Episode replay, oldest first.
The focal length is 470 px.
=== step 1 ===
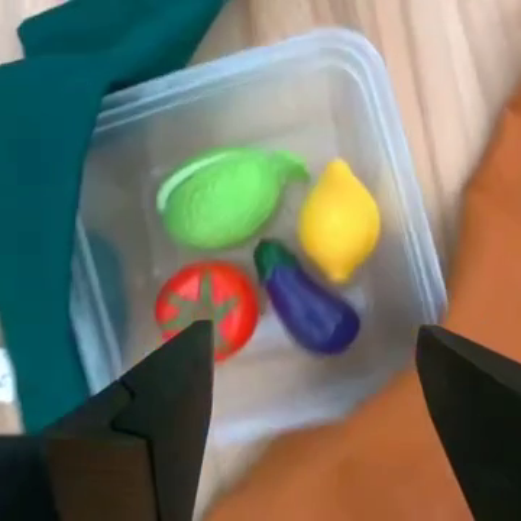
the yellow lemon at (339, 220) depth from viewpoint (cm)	23
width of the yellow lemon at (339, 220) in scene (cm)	4
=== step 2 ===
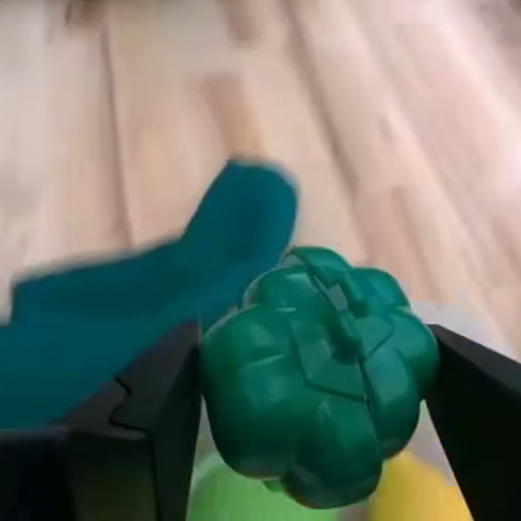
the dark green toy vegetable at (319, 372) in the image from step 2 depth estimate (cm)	8
